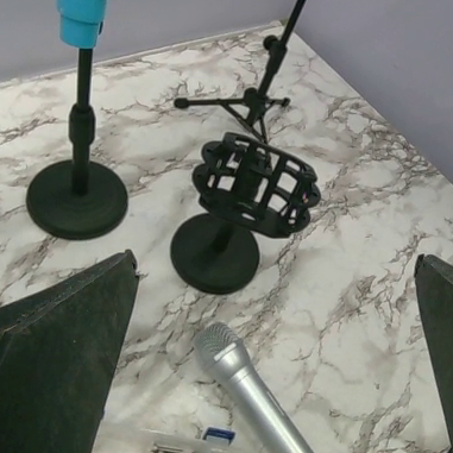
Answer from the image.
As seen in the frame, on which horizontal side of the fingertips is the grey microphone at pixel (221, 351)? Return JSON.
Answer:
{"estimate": "left"}
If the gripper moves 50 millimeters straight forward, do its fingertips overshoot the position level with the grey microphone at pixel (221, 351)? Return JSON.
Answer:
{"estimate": false}
